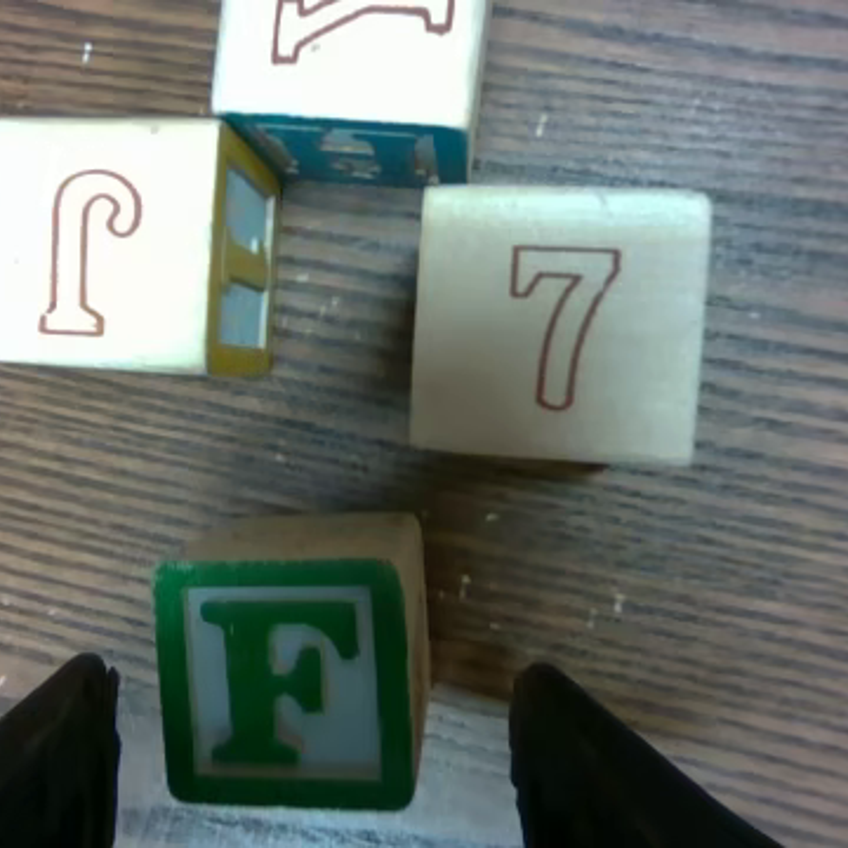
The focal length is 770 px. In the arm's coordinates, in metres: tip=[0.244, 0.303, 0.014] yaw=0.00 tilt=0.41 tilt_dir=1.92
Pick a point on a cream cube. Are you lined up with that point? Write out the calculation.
Cream cube: pixel (561, 269)
Spot straight below the gripper: (330, 701)
Error right in the image ≈ 0.026 m
Error up in the image ≈ 0.051 m
Image right, in the arm's axes = (cos(yaw), sin(yaw)) = (cos(0.00), sin(0.00)) = (1.000, 0.000)
Image up, in the arm's axes = (-sin(yaw), cos(yaw)) = (0.000, 1.000)
Move = error right × image right + error up × image up = 0.026 × (1.000, 0.000) + 0.051 × (0.000, 1.000) = (0.026, 0.051) m
New position = tip + move = (0.244, 0.303) + (0.026, 0.051) = (0.270, 0.354) m
Length of the move = √(0.026² + 0.051²) = 0.057 m
Lined up (within 0.02 m)? 0.057 ≥ 0.02, so no
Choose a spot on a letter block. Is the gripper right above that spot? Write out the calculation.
Letter block: pixel (128, 201)
Spot straight below the gripper: (330, 701)
Error right in the image ≈ -0.023 m
Error up in the image ≈ 0.060 m
Image right, in the arm's axes = (cos(yaw), sin(yaw)) = (cos(0.00), sin(0.00)) = (1.000, 0.000)
Image up, in the arm's axes = (-sin(yaw), cos(yaw)) = (0.000, 1.000)
Move = error right × image right + error up × image up = -0.023 × (1.000, 0.000) + 0.060 × (0.000, 1.000) = (-0.023, 0.060) m
New position = tip + move = (0.244, 0.303) + (-0.023, 0.060) = (0.221, 0.363) m
Length of the move = √((-0.023)² + 0.060²) = 0.064 m
Lined up (within 0.02 m)? 0.064 ≥ 0.02, so no
